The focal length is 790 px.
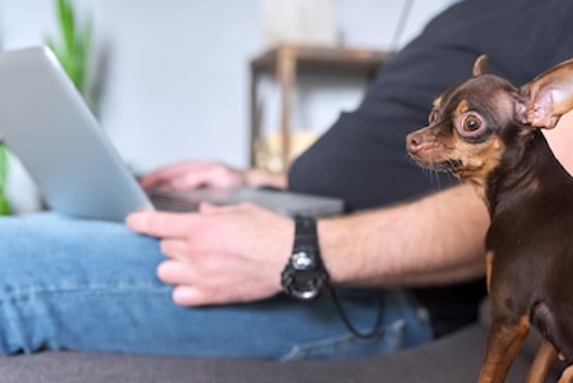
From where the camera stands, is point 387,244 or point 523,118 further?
point 387,244

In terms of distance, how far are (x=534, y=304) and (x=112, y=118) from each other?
2809 mm

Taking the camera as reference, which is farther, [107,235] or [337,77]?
[337,77]

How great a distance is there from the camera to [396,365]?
1.02 metres

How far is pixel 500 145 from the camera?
0.61m

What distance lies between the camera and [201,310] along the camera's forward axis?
1.09 meters

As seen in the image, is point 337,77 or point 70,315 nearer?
point 70,315

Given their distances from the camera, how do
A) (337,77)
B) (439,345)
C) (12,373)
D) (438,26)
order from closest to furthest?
(12,373) < (439,345) < (438,26) < (337,77)

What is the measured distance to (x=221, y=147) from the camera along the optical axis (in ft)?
10.8

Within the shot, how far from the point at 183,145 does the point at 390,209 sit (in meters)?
2.29

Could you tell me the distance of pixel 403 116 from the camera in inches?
48.6

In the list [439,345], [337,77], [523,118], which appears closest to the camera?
[523,118]

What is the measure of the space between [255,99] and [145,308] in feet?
6.73

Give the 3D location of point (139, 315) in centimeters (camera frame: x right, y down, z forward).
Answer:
(-20, 17, 109)

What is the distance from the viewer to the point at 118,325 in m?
1.09

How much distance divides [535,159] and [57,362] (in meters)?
0.67

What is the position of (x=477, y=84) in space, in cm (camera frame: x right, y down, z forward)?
(15, -8, 61)

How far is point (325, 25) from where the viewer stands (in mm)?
2792

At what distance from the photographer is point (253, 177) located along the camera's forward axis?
1.69 m

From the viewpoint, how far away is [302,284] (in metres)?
1.01

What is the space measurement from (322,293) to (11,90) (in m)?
0.51

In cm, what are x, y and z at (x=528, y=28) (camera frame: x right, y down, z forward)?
(35, -24, 113)

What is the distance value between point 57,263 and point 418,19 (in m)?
2.43
